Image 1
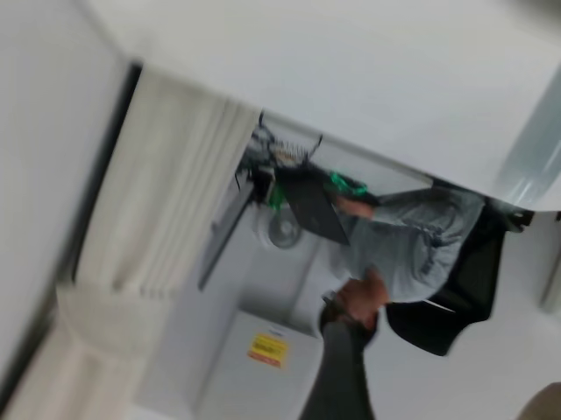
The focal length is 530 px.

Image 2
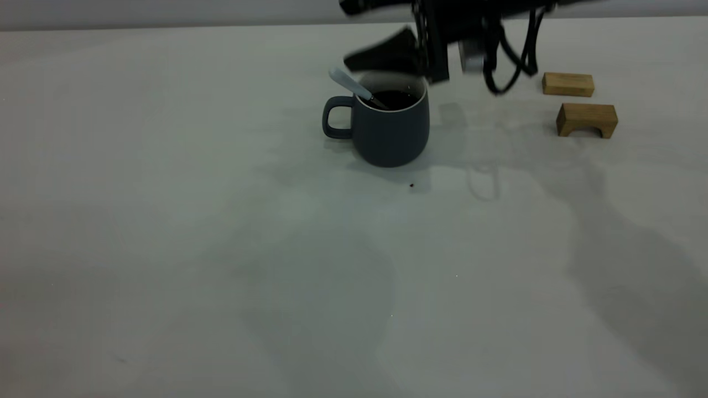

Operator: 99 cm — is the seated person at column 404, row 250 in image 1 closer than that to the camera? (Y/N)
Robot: N
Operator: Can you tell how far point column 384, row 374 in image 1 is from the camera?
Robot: about 263 cm
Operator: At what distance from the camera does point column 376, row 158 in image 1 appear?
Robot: about 117 cm
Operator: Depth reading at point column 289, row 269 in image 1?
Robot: about 272 cm
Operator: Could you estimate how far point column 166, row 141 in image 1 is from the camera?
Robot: about 73 cm
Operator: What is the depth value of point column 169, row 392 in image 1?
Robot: about 272 cm
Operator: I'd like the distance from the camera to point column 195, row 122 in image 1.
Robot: about 73 cm
